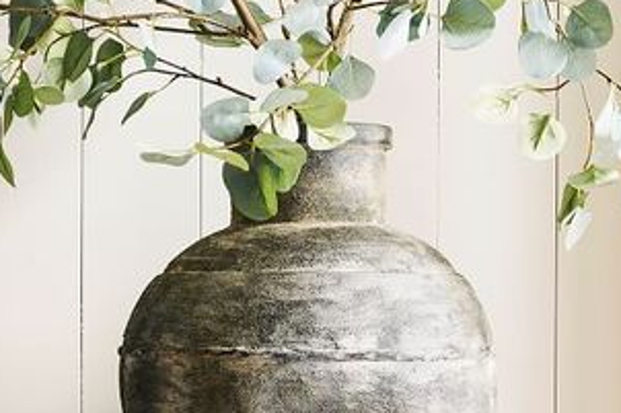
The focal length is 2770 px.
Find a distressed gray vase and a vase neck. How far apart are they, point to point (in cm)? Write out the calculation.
Distressed gray vase: at (311, 409), depth ≈ 261.8 cm
Vase neck: at (340, 183), depth ≈ 274.9 cm
Difference in the image plane ≈ 21.4 cm
Depth difference = 274.9 − 261.8 = 13.1 cm
Distance = √(difference in the image plane² + depth difference²) = √(21.4² + 13.1²) = 25.1 cm
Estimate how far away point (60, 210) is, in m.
3.10
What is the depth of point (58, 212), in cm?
309.7
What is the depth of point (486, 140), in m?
3.11
